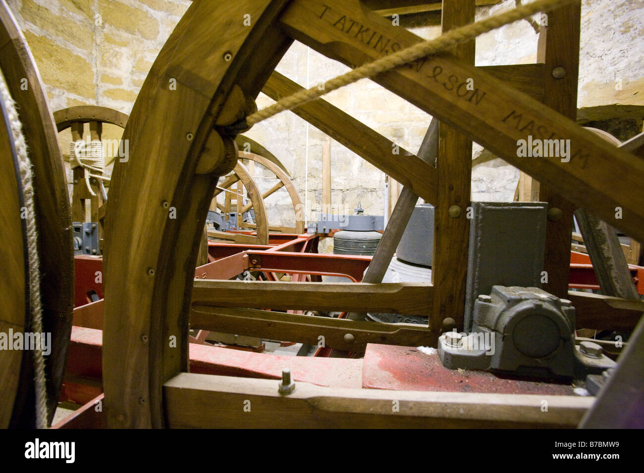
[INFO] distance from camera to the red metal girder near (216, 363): 0.56 metres
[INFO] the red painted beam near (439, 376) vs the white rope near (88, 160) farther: the white rope
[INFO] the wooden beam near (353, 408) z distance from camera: 0.39 metres
